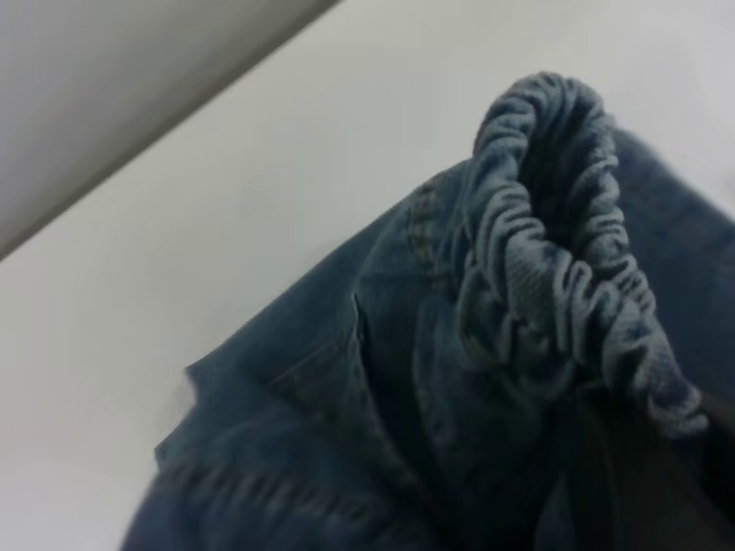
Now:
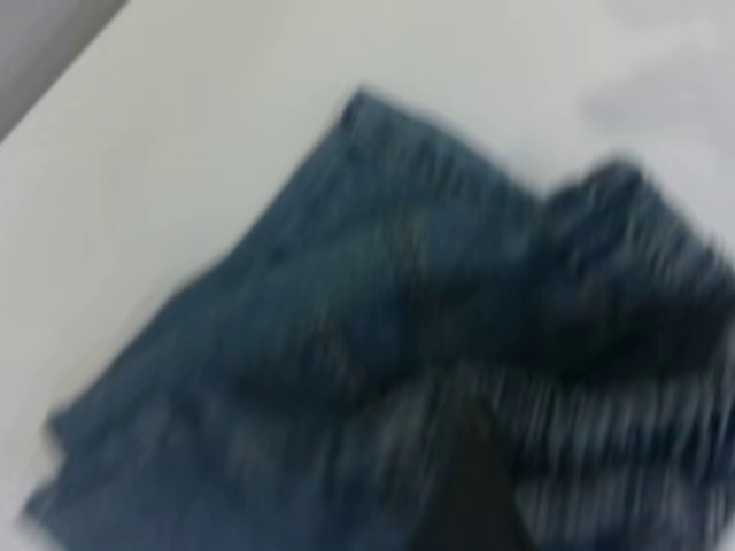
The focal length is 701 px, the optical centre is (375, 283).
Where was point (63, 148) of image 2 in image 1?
[256, 136]
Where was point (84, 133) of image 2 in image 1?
[277, 126]
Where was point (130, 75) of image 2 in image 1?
[325, 81]
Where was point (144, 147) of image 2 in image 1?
[330, 147]
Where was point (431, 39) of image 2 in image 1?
[609, 94]
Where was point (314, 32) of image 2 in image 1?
[500, 71]
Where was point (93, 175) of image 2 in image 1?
[281, 164]
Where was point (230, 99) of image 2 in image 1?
[415, 117]
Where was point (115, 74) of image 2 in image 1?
[312, 78]
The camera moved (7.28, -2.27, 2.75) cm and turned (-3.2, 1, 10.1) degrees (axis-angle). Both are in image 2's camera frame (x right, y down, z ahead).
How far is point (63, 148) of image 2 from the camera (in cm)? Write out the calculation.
In image 1: (256, 136)
Lens distortion: small
With the camera's turn undone = (256, 136) rotated by (3.2, -1, -10.1) degrees = (214, 119)
Shift in x = 214 - 63 = 151 px
Pixels from centre = 214 - 375 = -161 px
Depth = (focal length × move right - pixels from centre × move ahead) / shift = (701 × 7.28 - (-161) × 2.75) / 151 = (5103.28 - (-442.75)) / 151 = 5546.03 / 151 = 36.7 cm
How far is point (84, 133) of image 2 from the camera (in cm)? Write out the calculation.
In image 1: (277, 126)
Lens distortion: small
With the camera's turn undone = (277, 126) rotated by (3.2, -1, -10.1) degrees = (233, 105)
Shift in x = 233 - 84 = 149 px
Pixels from centre = 233 - 375 = -142 px
Depth = (focal length × move right - pixels from centre × move ahead) / shift = (701 × 7.28 - (-142) × 2.75) / 149 = (5103.28 - (-390.5)) / 149 = 5493.78 / 149 = 36.9 cm
